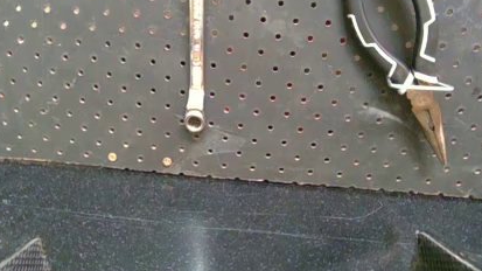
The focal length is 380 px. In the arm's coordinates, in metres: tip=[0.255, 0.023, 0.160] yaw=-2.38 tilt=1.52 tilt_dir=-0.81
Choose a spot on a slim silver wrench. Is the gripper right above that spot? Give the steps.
Slim silver wrench: at (194, 23)
Going straight down, the gripper lands: below the picture
Error right in the picture ≈ -0.036 m
Error up in the picture ≈ 0.232 m
Picture right, in the arm's axes = (cos(yaw), sin(yaw)) = (cos(-2.38), sin(-2.38)) = (-0.724, -0.690)
Picture up, in the arm's axes = (-sin(yaw), cos(yaw)) = (0.690, -0.724)
Move = error right × picture right + error up × picture up = -0.036 × (-0.724, -0.690) + 0.232 × (0.690, -0.724) = (0.186, -0.143) m
New position = tip + move = (0.255, 0.023) + (0.186, -0.143) = (0.441, -0.120) m
Length of the move = √(0.186² + (-0.143)²) = 0.235 m
Lined up (within 0.02 m)? 0.235 ≥ 0.02, so no
